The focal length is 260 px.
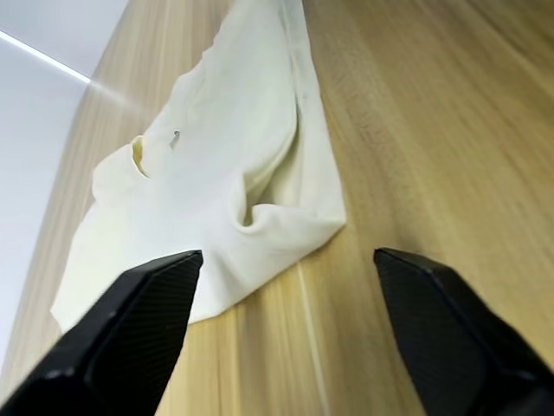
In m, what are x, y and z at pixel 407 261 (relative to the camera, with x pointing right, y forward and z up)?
(0.036, 0.074, -0.011)

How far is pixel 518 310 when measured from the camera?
0.08 meters

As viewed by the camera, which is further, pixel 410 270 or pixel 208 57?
pixel 208 57

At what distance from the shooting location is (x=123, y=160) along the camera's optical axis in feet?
0.92

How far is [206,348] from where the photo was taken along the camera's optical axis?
15.0cm

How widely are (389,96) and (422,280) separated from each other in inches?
3.46

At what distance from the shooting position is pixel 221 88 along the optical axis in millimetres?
210

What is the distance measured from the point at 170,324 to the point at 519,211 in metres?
0.11

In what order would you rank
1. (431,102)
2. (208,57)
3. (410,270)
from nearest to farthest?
(410,270)
(431,102)
(208,57)

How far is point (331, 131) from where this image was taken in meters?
0.13

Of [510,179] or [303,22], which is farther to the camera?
[303,22]

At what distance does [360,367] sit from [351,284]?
2.9cm

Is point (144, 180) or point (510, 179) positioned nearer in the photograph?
point (510, 179)

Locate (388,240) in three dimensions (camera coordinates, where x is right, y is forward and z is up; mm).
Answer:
(42, 101, -7)

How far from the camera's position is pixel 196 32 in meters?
0.30

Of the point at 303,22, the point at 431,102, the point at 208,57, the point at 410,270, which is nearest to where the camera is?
the point at 410,270

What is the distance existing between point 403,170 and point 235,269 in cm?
9.0

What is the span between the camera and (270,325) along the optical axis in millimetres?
126

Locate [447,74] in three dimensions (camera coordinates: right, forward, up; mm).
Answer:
(66, 104, 59)

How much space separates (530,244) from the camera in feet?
0.25

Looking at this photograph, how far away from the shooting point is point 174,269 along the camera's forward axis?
79mm

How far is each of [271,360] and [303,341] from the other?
0.02 metres

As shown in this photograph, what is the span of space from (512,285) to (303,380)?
8.2 centimetres
